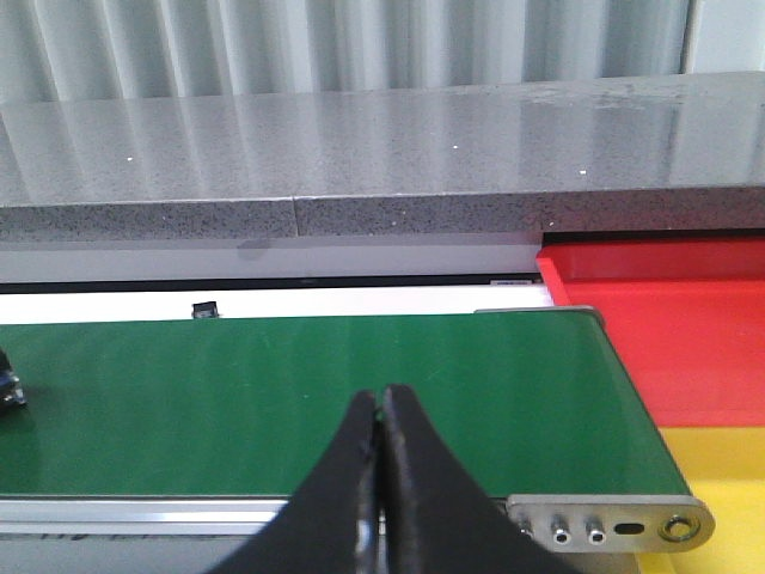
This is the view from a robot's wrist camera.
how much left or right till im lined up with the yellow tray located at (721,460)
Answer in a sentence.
The left/right gap between the gripper fingers and the yellow tray located at (721,460) measures 18.3 centimetres right.

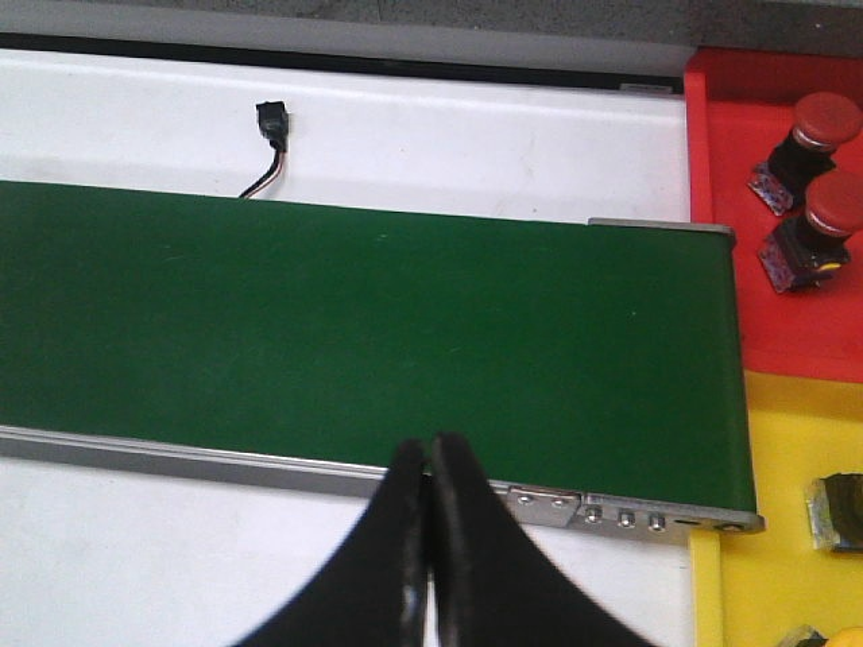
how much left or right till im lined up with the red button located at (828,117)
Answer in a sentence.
The left/right gap between the gripper fingers and the red button located at (828,117) measures 22.6 centimetres right.

